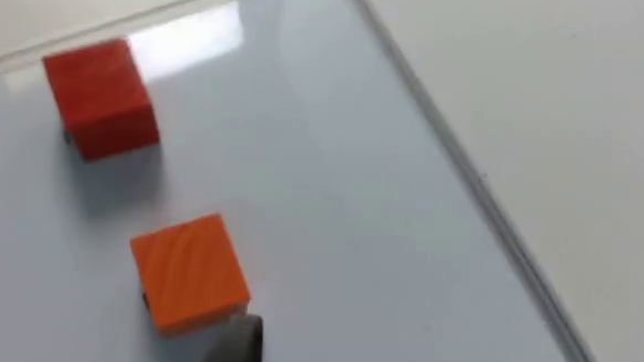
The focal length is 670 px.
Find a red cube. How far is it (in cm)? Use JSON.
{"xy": [102, 98], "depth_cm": 37.9}
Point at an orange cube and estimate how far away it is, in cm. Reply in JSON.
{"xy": [190, 269], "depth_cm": 34.5}
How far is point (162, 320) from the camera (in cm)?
33.4
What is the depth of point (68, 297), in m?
0.384
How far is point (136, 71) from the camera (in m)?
0.388
